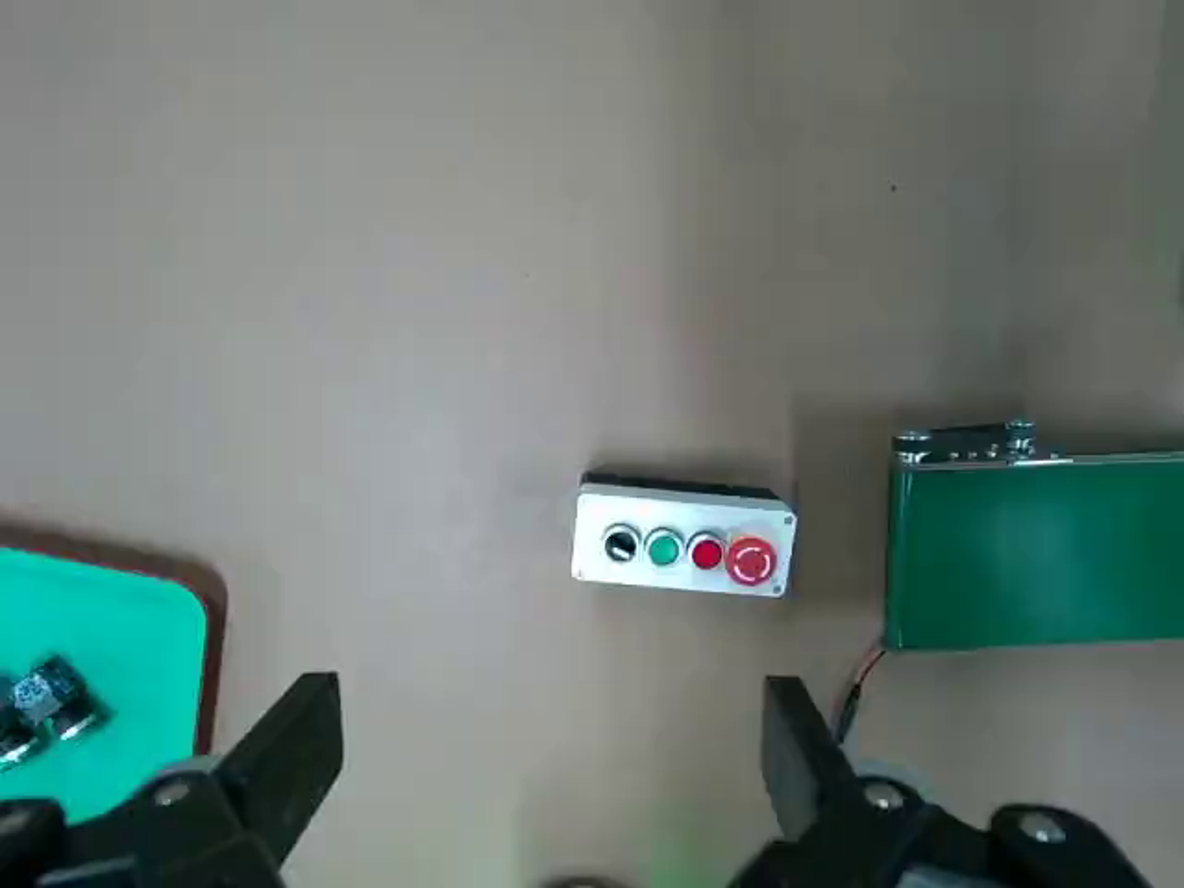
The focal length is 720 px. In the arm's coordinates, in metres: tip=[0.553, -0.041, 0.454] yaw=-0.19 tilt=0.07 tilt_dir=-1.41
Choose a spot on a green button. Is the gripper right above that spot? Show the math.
Green button: pixel (663, 550)
Where the gripper would land: (581, 411)
Error right in the picture: about 0.062 m
Error up in the picture: about -0.097 m
Picture right, in the arm's axes = (cos(yaw), sin(yaw)) = (cos(-0.19), sin(-0.19)) = (0.982, -0.189)
Picture up, in the arm's axes = (-sin(yaw), cos(yaw)) = (0.189, 0.982)
Move = error right * picture right + error up * picture up = 0.062 * (0.982, -0.189) + (-0.097) * (0.189, 0.982) = (0.043, -0.107) m
Target = tip + move = (0.553, -0.041) + (0.043, -0.107) = (0.596, -0.148) m
Length of the move = sqrt(0.043^2 + (-0.107)^2) = 0.115 m
Lined up (within 0.02 m)? 0.115 >= 0.02, so no
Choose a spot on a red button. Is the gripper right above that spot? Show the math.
Red button: pixel (750, 555)
Where the gripper would land: (581, 411)
Error right in the picture: about 0.127 m
Error up in the picture: about -0.100 m
Picture right, in the arm's axes = (cos(yaw), sin(yaw)) = (cos(-0.19), sin(-0.19)) = (0.982, -0.189)
Picture up, in the arm's axes = (-sin(yaw), cos(yaw)) = (0.189, 0.982)
Move = error right * picture right + error up * picture up = 0.127 * (0.982, -0.189) + (-0.100) * (0.189, 0.982) = (0.106, -0.122) m
Target = tip + move = (0.553, -0.041) + (0.106, -0.122) = (0.659, -0.163) m
Length of the move = sqrt(0.106^2 + (-0.122)^2) = 0.162 m
Lined up (within 0.02 m)? 0.162 >= 0.02, so no
